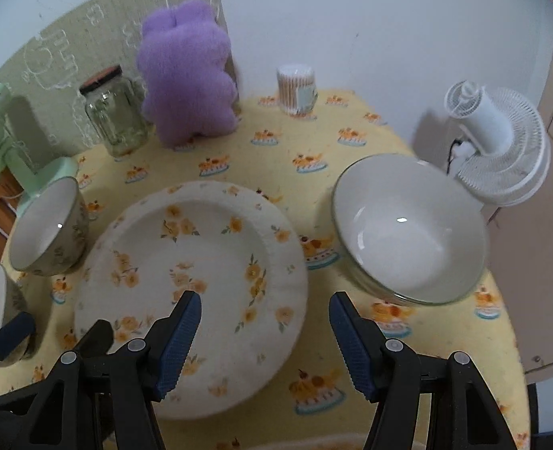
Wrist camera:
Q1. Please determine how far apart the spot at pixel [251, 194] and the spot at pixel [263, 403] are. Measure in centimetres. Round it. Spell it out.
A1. Seventeen centimetres

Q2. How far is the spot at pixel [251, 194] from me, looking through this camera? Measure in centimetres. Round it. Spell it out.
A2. Twenty-one centimetres

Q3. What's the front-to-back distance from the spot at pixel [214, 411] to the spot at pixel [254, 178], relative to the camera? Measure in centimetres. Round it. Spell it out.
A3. Sixteen centimetres

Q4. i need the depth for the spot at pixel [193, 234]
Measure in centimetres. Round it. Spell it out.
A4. Twenty-two centimetres

